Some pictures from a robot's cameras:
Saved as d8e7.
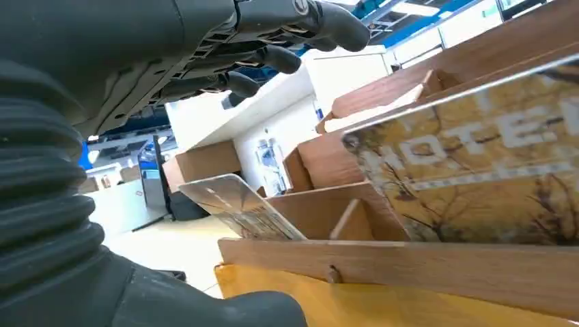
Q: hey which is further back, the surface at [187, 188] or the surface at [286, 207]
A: the surface at [286, 207]
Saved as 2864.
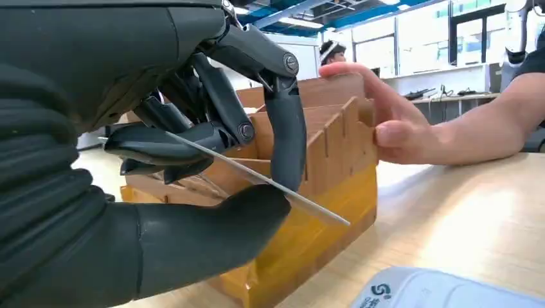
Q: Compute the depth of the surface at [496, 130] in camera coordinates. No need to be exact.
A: 37 cm
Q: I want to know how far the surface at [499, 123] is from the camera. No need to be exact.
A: 37 cm
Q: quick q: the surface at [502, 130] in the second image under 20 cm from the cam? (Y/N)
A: N
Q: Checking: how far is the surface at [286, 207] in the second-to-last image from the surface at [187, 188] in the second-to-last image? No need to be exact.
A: 6 cm
